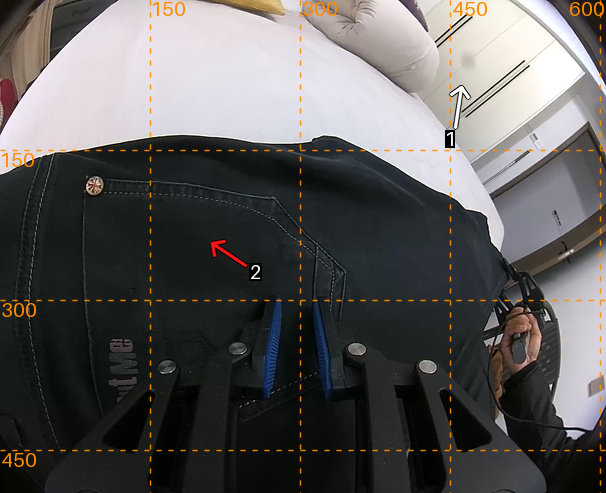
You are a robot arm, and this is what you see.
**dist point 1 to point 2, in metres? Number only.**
2.817

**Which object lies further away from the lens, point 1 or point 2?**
point 1

